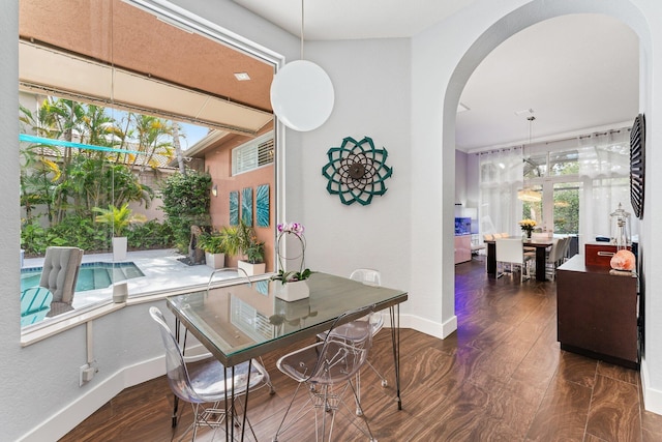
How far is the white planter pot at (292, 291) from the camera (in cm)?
178.4
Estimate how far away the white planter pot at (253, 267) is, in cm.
293.2
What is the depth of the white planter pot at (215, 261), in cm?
275.0
